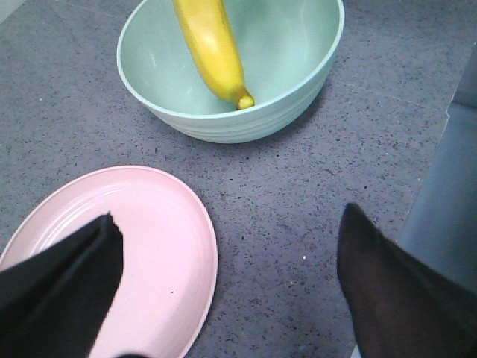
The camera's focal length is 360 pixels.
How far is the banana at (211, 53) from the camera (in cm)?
32.7
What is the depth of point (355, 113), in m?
0.35
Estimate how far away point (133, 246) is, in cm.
32.8
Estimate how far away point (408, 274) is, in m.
0.08
